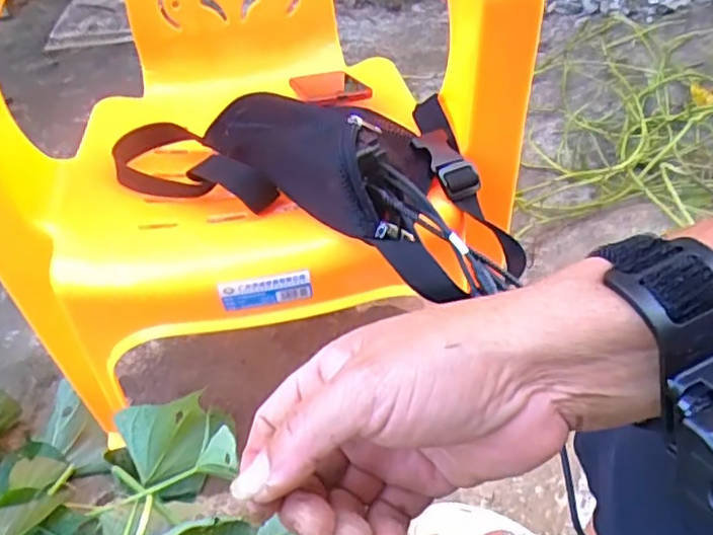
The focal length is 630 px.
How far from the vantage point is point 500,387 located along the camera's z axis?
0.655ft

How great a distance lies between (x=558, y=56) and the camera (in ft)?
4.41

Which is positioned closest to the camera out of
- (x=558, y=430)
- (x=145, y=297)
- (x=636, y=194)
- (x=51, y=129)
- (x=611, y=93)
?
(x=558, y=430)

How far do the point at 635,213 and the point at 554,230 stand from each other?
0.14 metres

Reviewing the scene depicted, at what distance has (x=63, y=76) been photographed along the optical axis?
59.33 inches

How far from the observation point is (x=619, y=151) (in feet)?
3.45

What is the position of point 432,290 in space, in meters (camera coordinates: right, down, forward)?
(0.059, 0.018, 0.490)

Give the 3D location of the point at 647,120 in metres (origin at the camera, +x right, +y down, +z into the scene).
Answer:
(0.515, -0.261, 1.118)

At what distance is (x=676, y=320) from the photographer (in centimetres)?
19.9

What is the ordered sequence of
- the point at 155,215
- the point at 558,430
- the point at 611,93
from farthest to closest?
1. the point at 611,93
2. the point at 155,215
3. the point at 558,430

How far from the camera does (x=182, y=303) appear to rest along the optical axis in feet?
1.84

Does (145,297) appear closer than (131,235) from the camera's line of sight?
Yes

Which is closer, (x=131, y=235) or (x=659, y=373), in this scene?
(x=659, y=373)

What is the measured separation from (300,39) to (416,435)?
0.69m

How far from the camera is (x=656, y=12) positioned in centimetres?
142.0

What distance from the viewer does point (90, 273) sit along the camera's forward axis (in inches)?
21.69

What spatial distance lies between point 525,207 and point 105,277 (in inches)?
25.58

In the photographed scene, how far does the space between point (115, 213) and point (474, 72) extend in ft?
1.25

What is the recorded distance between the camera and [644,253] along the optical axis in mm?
214

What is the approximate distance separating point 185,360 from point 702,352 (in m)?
0.76

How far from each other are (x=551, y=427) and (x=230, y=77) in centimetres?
72.5

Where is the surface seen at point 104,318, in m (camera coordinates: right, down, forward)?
(-0.228, 0.046, 0.572)

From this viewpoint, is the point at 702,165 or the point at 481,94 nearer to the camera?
the point at 481,94
